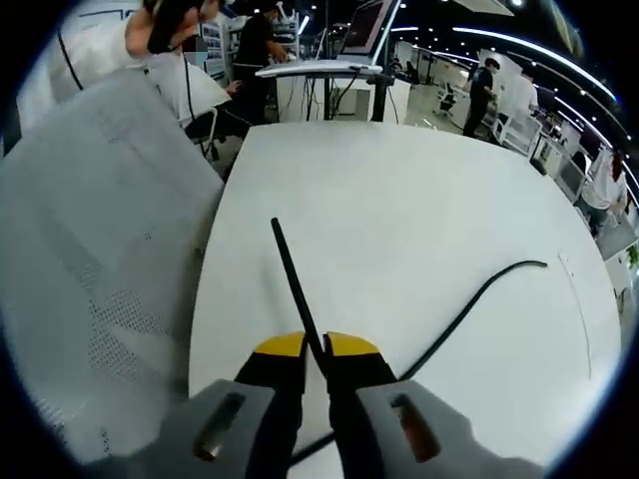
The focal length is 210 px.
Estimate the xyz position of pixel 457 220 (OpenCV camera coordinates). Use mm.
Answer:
(184, -26, 236)

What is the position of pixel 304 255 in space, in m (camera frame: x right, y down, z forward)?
(-0.015, 0.015, 0.199)

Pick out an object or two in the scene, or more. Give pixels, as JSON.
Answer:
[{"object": "cable", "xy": [295, 283]}]

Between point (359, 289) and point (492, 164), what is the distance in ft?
1.68

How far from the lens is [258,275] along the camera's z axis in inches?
7.26

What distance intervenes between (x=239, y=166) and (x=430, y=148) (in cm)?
38.5

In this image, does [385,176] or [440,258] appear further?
[385,176]

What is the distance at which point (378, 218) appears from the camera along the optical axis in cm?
23.4

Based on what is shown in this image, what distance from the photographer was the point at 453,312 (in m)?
0.16

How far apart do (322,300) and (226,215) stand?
15.6cm

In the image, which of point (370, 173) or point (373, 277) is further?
point (370, 173)

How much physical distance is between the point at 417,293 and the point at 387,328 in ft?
0.15

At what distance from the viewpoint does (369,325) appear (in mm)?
155

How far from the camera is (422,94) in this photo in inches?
140.66

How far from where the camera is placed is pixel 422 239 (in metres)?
0.21

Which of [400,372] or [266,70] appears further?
[266,70]

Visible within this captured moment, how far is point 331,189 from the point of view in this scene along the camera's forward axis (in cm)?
26.6

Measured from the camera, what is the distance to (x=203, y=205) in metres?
0.24
